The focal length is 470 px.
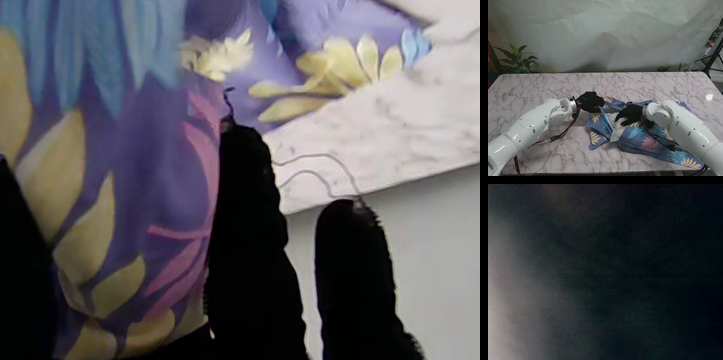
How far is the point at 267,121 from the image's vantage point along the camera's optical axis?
25.8cm

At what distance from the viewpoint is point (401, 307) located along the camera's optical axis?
1.753ft

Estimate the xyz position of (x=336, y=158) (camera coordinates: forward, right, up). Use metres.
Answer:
(0.428, 0.084, 0.019)

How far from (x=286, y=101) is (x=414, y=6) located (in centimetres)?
6.9

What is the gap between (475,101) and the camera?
0.326 metres

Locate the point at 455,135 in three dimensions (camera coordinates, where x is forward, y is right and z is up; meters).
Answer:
(0.396, 0.169, 0.035)

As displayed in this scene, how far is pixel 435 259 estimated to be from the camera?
0.519 meters

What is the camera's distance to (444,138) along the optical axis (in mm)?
398

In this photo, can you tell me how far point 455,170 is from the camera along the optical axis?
52.6cm

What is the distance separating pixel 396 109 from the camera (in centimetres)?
32.8

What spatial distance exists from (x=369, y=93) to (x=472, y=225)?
0.880 feet

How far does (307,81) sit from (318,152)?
0.185m

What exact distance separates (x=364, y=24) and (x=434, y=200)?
14.59 inches

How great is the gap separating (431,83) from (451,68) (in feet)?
0.056

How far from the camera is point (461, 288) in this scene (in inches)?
19.24

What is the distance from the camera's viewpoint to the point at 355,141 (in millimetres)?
385

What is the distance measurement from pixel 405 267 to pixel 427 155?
6.15 inches

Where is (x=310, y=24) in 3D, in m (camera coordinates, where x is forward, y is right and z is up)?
(0.208, 0.030, 0.067)
